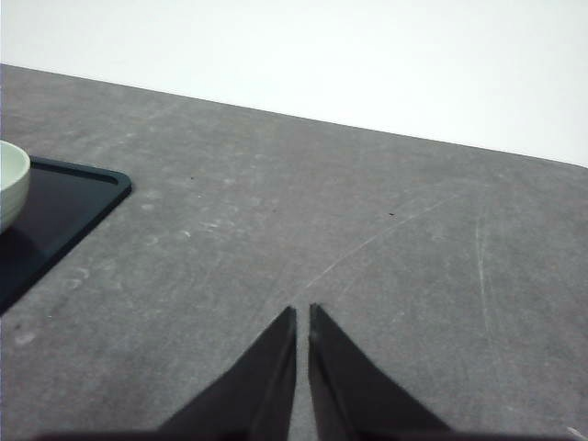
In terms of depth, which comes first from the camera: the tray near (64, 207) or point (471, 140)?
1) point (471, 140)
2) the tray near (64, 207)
2
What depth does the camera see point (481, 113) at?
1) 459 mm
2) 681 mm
2
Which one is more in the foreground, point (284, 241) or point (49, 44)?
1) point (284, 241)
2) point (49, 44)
1
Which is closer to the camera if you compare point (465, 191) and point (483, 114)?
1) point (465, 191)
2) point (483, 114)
1
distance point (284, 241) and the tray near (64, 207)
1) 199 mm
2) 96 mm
1
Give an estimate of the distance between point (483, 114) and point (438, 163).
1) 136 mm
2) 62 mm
1
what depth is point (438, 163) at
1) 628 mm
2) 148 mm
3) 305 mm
1
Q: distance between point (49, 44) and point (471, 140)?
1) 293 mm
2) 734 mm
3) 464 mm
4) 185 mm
2
